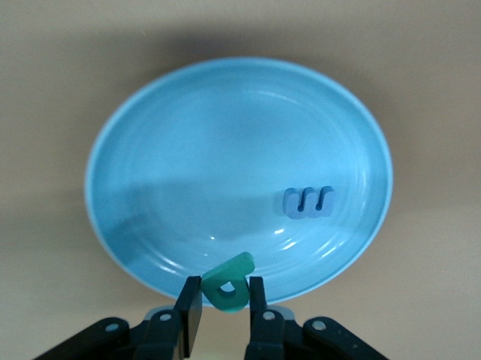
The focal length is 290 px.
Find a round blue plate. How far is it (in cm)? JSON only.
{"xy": [150, 150], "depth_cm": 18.4}
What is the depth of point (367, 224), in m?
0.208
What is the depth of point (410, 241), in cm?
25.6
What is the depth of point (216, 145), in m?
0.187
